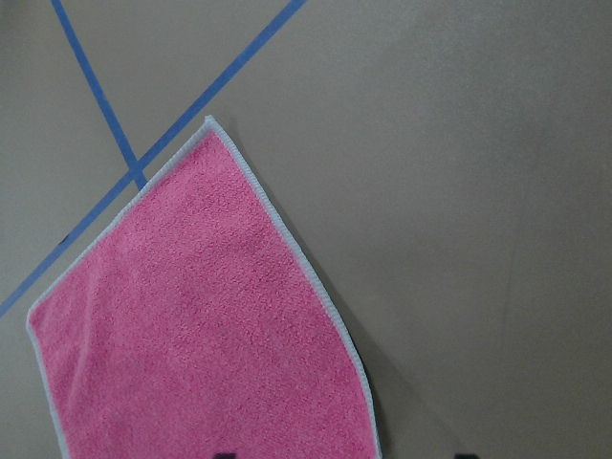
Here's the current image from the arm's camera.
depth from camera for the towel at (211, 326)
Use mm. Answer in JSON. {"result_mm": 284}
